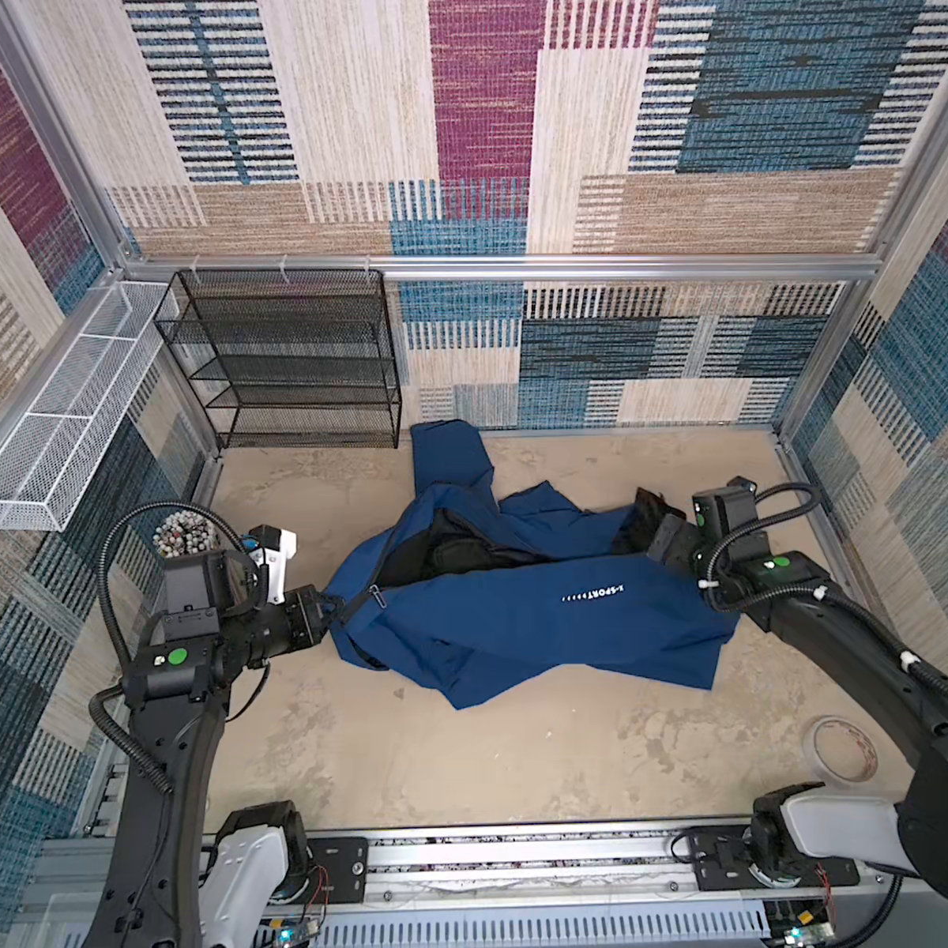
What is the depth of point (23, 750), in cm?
75.0
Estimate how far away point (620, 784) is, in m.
0.814
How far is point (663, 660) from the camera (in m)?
0.884
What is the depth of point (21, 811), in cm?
74.3
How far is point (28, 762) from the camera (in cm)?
75.8
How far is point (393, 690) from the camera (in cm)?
89.1
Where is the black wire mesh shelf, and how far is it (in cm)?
(276, 358), 111.9 cm
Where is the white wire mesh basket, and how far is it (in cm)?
(35, 482), 71.3 cm
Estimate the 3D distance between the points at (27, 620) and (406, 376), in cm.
70.3
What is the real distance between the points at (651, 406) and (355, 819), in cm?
91.0
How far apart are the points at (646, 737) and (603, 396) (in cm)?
64.9
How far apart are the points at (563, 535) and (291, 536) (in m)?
0.458
